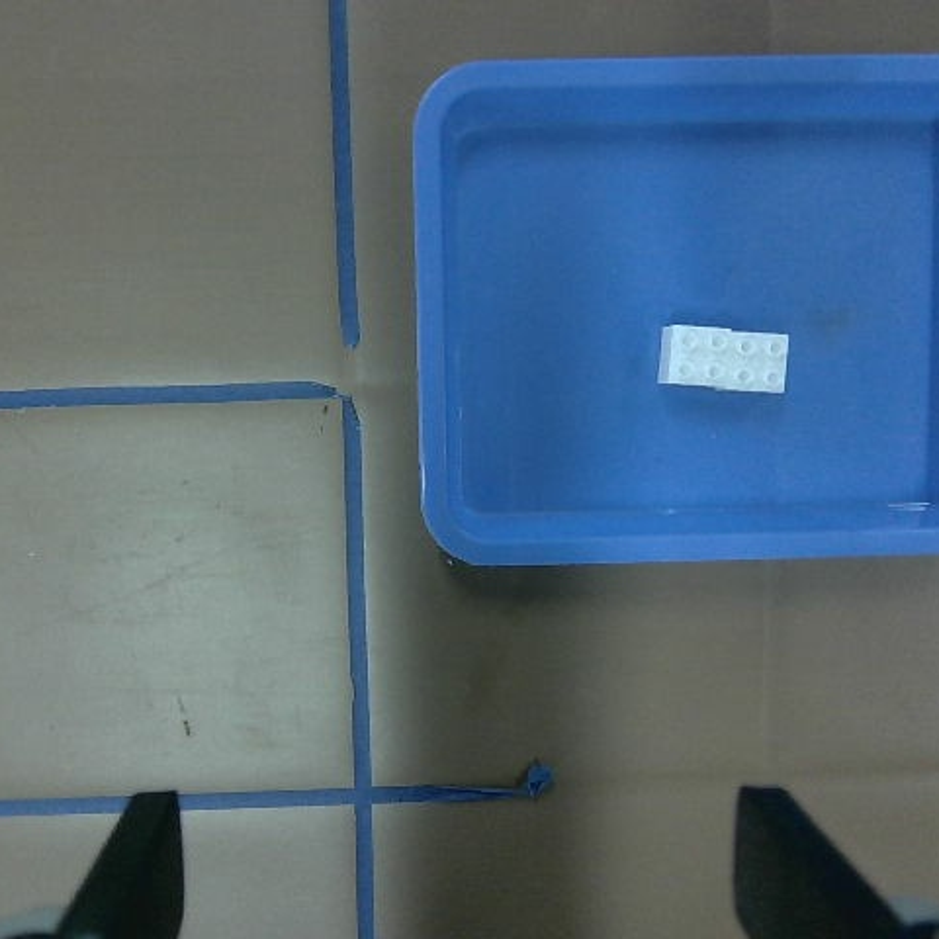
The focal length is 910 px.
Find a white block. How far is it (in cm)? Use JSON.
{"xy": [707, 357], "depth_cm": 49.3}
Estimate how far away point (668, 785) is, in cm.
53.4
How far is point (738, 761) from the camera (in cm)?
53.3
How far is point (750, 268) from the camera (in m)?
0.509
